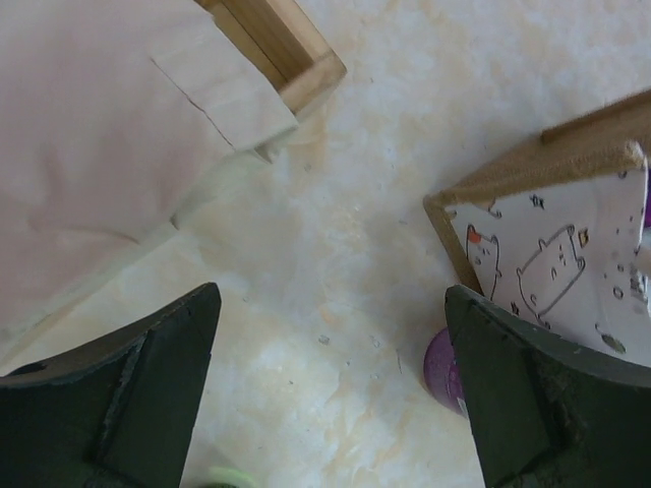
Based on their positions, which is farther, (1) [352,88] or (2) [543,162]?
(1) [352,88]

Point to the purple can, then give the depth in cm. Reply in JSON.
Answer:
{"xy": [444, 368], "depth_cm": 27.4}

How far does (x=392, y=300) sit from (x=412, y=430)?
0.098m

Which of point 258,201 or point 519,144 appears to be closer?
point 258,201

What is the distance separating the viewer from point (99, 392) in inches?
2.91

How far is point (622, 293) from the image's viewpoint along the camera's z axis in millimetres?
182

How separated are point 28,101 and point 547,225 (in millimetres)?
262

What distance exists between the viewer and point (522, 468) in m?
0.089

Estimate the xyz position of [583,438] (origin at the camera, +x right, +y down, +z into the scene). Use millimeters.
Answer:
(43, 33, 67)

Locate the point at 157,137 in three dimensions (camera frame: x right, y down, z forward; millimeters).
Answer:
(-72, -44, 164)

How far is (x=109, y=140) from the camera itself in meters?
0.165

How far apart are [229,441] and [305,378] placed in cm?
6.3

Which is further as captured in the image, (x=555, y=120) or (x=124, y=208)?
(x=555, y=120)

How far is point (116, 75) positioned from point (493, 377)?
18.6cm

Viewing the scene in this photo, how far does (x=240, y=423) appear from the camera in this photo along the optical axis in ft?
0.853

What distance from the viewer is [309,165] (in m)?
0.284

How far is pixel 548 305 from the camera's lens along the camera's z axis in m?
0.232

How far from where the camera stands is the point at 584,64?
1.197ft
